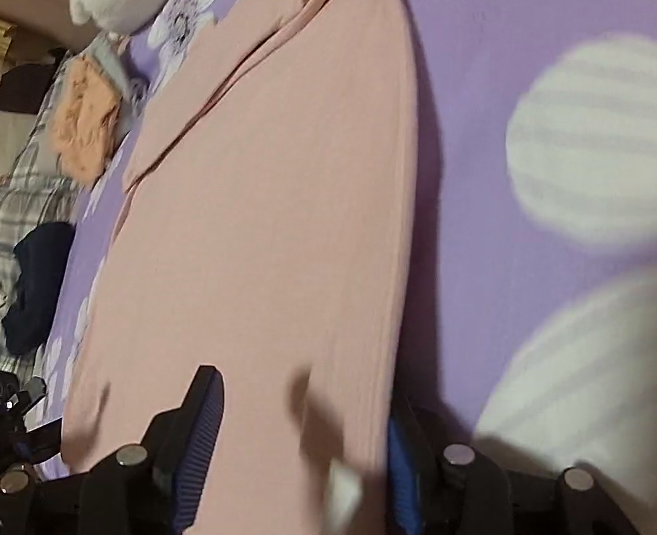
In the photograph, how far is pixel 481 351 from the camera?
0.097 metres

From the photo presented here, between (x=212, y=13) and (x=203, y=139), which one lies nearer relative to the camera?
(x=203, y=139)

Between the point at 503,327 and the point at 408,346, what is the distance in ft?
0.095

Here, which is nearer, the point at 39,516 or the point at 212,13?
the point at 39,516

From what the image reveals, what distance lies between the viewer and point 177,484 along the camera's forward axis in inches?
2.69

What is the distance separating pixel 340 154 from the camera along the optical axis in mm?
154

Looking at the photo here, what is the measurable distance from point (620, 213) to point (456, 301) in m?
0.050

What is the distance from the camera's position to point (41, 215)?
957 mm

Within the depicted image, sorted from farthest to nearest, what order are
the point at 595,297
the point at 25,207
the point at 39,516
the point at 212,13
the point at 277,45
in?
the point at 25,207
the point at 212,13
the point at 277,45
the point at 595,297
the point at 39,516

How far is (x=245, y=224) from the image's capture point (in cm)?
19.6

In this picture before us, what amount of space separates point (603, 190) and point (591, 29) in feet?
0.183

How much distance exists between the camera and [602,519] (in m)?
0.053

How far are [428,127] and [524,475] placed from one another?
0.358ft

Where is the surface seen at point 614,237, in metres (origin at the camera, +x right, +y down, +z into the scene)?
(0.066, -0.007, 0.078)

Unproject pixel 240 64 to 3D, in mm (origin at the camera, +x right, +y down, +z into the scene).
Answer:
(-62, -148, 268)

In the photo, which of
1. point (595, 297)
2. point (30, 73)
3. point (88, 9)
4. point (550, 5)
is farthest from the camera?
point (30, 73)

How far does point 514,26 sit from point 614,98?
0.049 meters

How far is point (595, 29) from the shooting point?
0.089 metres

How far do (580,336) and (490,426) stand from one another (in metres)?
0.030

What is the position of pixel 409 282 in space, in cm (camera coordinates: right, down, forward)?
(2.4, 0.4, 12.1)

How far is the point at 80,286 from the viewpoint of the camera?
577 millimetres

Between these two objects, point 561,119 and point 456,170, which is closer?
point 561,119

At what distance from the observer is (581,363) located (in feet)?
0.252
